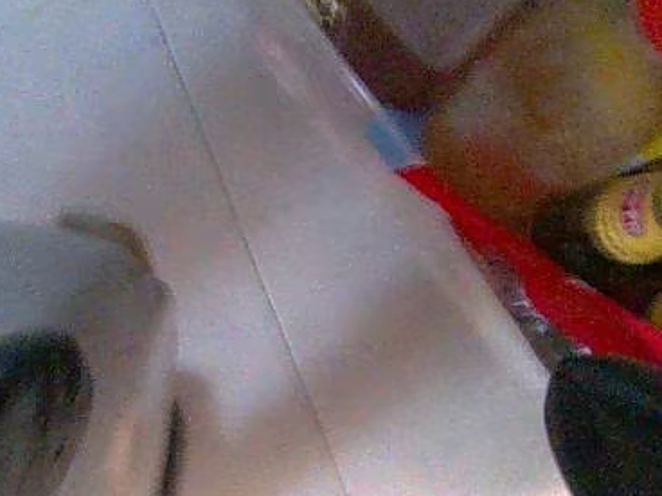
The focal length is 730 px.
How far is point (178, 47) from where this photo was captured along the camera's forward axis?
56.5 cm

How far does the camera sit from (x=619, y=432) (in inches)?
3.34

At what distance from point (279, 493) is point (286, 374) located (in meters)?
0.095

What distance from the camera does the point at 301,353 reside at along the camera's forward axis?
581 mm

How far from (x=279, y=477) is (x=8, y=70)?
1.243ft

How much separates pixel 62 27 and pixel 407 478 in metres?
0.443

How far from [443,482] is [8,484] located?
1.795ft

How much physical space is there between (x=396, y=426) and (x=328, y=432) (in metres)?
0.055

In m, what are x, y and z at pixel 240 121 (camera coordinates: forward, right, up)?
(0.579, -0.072, 0.099)

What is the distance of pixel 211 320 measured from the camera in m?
0.571

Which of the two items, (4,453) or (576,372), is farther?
(576,372)

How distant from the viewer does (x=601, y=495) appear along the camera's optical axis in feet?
0.293

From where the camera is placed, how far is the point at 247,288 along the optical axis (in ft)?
1.892

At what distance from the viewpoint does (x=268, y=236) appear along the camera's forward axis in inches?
22.89

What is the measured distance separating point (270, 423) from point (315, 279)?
0.121 metres

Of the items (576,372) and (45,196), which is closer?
(576,372)

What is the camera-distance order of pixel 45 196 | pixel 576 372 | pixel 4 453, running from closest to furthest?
pixel 4 453 < pixel 576 372 < pixel 45 196

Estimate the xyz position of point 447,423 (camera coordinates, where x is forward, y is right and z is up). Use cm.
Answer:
(58.3, 9.2, -14.1)

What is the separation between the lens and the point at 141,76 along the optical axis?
560mm

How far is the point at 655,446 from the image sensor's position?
0.078 metres

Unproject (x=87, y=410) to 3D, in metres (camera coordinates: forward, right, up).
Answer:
(0.109, -0.038, -0.025)

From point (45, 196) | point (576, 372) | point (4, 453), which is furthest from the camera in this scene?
point (45, 196)
